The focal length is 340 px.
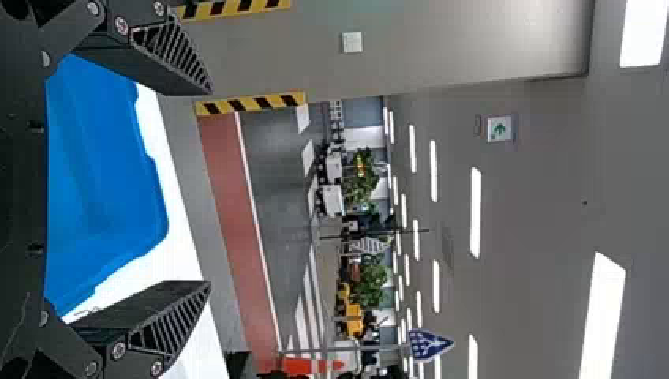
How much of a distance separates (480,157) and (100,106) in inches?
174.62

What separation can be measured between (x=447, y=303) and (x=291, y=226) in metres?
3.582

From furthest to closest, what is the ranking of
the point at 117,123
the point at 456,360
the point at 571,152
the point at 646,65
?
1. the point at 456,360
2. the point at 571,152
3. the point at 646,65
4. the point at 117,123

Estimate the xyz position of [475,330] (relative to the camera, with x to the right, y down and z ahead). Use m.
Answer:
(2.148, 2.178, 5.177)

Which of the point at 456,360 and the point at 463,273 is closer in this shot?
the point at 463,273

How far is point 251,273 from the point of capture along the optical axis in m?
3.491

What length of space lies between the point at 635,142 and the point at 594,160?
13.92 inches

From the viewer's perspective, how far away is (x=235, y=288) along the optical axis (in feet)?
10.004

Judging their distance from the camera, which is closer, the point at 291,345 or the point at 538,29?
the point at 538,29

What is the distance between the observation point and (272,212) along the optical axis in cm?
440.0

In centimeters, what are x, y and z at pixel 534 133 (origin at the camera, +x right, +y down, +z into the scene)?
(175.5, -48.3, 299.0)

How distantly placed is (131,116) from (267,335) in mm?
3746

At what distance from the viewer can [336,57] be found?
7.536 ft

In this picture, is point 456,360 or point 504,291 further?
point 456,360

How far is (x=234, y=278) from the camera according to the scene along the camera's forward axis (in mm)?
3043

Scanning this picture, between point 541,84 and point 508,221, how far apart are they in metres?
1.526

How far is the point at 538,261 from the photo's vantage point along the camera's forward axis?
3.141 m

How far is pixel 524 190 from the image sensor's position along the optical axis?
3265 mm

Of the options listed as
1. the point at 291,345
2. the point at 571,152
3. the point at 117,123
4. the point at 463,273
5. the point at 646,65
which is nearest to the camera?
the point at 117,123

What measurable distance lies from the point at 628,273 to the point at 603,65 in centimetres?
129.5

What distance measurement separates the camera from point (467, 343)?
18.372 ft

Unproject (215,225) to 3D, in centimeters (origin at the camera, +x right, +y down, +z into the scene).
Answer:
(-93.4, 28.8, 266.7)

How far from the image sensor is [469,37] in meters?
2.218
